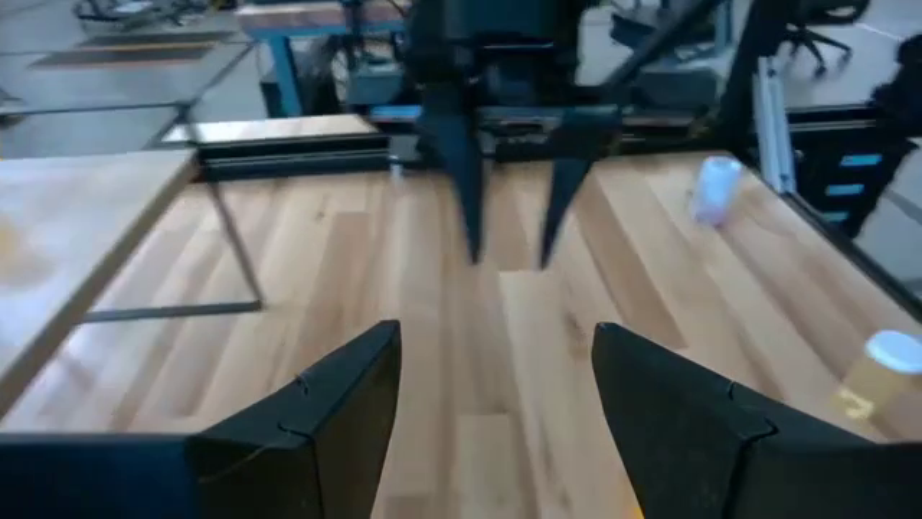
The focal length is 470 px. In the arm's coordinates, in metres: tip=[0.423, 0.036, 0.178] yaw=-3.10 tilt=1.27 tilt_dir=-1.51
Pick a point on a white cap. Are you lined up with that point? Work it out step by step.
White cap: pixel (895, 348)
Where the gripper would land if lowered straight down: below the image
Error right in the image ≈ 0.230 m
Error up in the image ≈ 0.106 m
Image right, in the arm's axes = (cos(yaw), sin(yaw)) = (cos(-3.10), sin(-3.10)) = (-0.999, -0.042)
Image up, in the arm's axes = (-sin(yaw), cos(yaw)) = (0.042, -0.999)
Move = error right × image right + error up × image up = 0.230 × (-0.999, -0.042) + 0.106 × (0.042, -0.999) = (-0.225, -0.116) m
Goal = tip + move = (0.423, 0.036) + (-0.225, -0.116) = (0.198, -0.080) m
Length of the move = √((-0.225)² + (-0.116)²) = 0.253 m
Lined up (within 0.02 m)? 0.253 ≥ 0.02, so no
